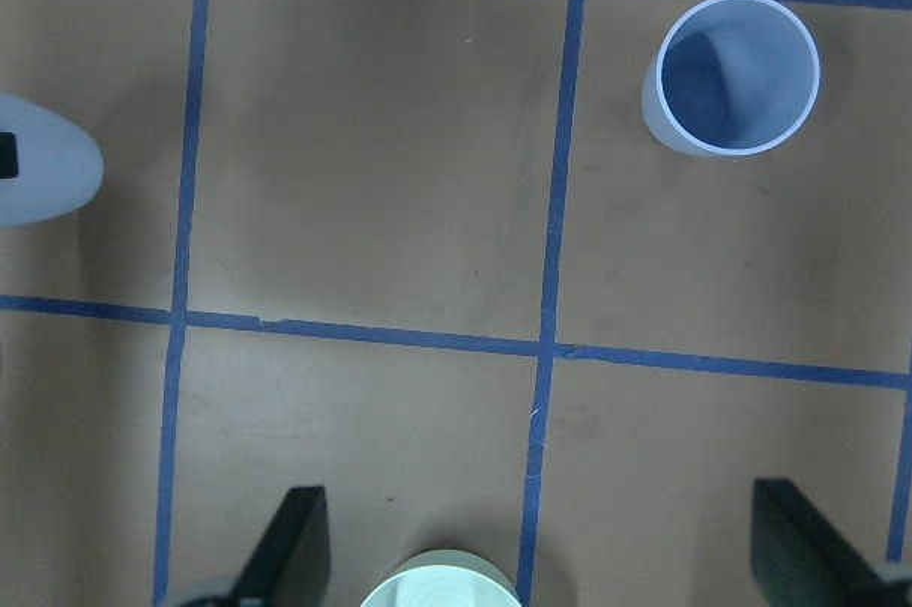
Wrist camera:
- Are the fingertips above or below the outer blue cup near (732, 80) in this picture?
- Below
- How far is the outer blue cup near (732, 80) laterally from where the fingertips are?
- Right: 0.139 meters
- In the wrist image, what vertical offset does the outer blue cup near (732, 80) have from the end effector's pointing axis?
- Up: 0.135 meters
